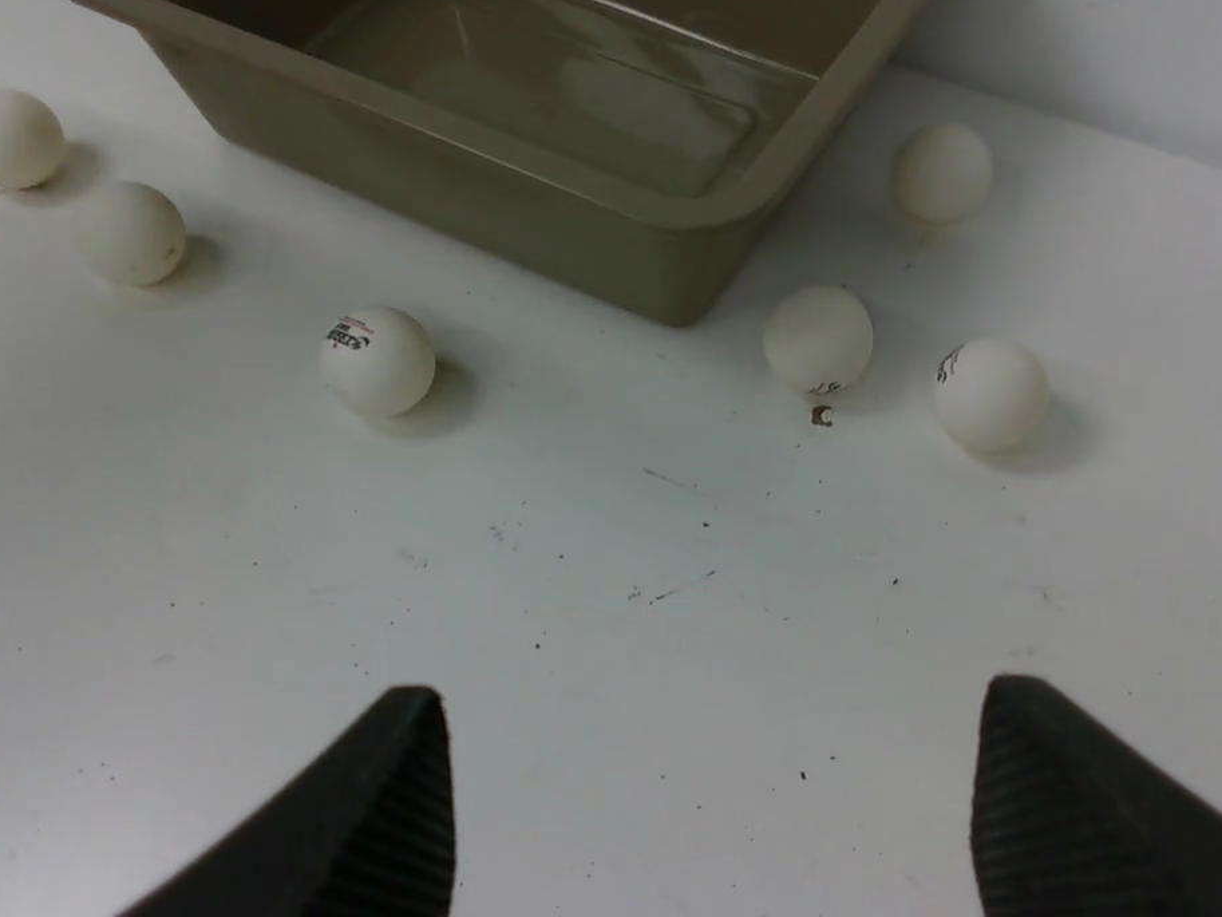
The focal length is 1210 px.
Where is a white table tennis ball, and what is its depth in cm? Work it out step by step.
Location: (8, 125)
Edges: (11, 90), (11, 188)
Apparent span = 188 - 90 = 98 px
True span: about 3.9 cm
Depth = focal length * true span / apparent span = 1210 * 3.9 / 98 = 48.2 cm
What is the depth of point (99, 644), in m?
0.395
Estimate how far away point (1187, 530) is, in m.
0.423
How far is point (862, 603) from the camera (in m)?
0.406
